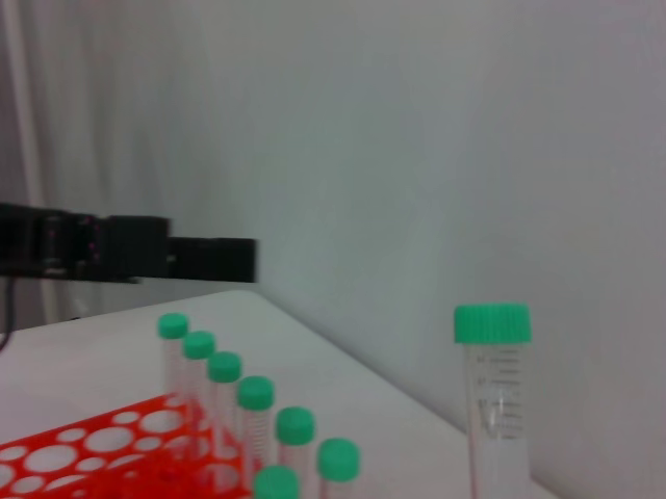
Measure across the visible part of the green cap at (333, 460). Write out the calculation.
Real size ≈ 2.1 cm
Edge pixels: (317, 460), (360, 460)
Apparent size = 360 - 317 = 43 px
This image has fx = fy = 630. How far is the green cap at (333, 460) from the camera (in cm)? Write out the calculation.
Depth = focal length × real size / apparent size = 630 × 2.1 / 43 = 30.8 cm
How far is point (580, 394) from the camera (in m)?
0.462
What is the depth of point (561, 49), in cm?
42.5
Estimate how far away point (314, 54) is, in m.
0.620
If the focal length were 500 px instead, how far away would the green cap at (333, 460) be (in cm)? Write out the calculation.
Depth = focal length × real size / apparent size = 500 × 2.1 / 43 = 24.4 cm
